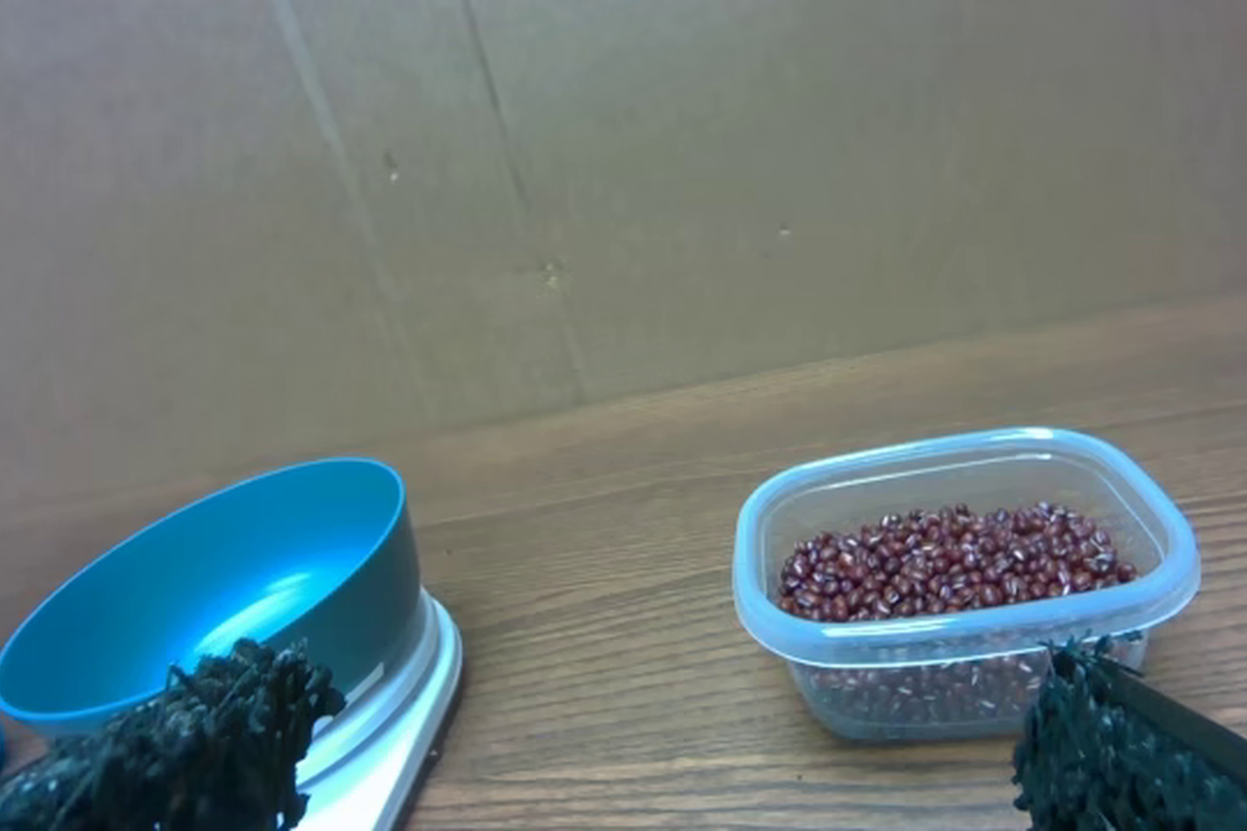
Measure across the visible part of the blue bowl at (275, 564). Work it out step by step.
True size ≈ 16.7 cm
Edges: (23, 624), (416, 563)
Apparent size = sqrt((416 - 23)^2 + (624 - 563)^2) = 398 px
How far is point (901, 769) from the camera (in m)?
0.28
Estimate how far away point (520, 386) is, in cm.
65.2
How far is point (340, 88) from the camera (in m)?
0.56
